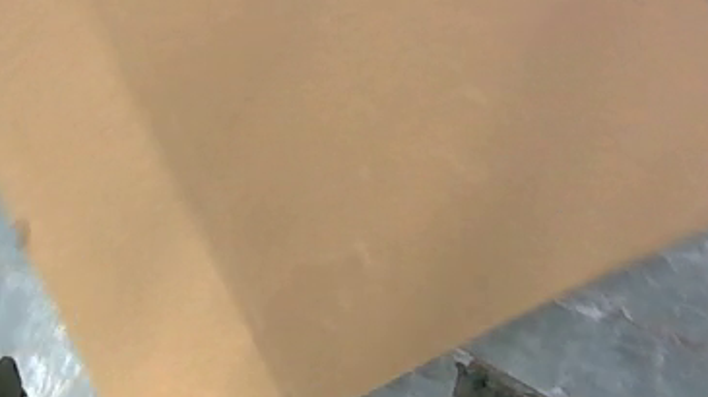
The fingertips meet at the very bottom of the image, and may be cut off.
**Question:** Is the pointing axis of your fingers within 20mm of the cardboard at pixel column 315, row 99? (Y/N)
**Answer:** N

**Question:** How far from the camera would you say the cardboard at pixel column 315, row 99 is? Measure in mm.
**Answer:** 248

